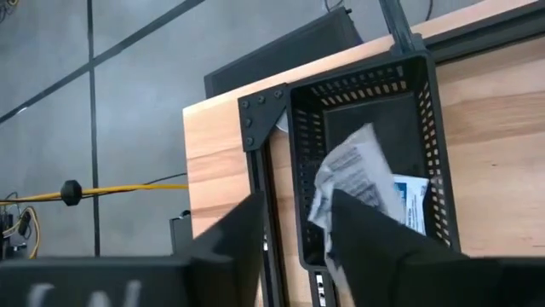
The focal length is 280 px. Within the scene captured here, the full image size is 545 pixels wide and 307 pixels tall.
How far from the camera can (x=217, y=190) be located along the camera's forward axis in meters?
0.337

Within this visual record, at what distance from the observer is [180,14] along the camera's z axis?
164.1 cm

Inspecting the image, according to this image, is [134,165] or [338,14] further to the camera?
[134,165]

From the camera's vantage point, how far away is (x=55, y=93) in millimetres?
2401

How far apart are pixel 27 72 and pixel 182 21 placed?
7.131ft

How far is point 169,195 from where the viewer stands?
158.5cm

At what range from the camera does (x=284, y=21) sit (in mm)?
1265

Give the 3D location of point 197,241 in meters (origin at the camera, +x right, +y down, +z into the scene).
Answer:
(-0.018, 0.020, 0.065)

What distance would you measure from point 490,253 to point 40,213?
124.00 inches

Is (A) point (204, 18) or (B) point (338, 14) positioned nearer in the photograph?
(B) point (338, 14)

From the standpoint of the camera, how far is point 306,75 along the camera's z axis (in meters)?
0.285

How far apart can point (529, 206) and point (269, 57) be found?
1.922ft

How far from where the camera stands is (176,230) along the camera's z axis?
1300 millimetres

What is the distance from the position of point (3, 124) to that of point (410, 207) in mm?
4110

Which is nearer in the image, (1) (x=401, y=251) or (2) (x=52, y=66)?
(1) (x=401, y=251)

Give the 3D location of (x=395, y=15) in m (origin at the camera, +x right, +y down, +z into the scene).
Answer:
(0.092, -0.106, 0.207)

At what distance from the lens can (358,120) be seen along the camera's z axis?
254 millimetres

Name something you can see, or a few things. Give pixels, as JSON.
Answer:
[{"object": "crinkled white packet", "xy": [351, 174]}]
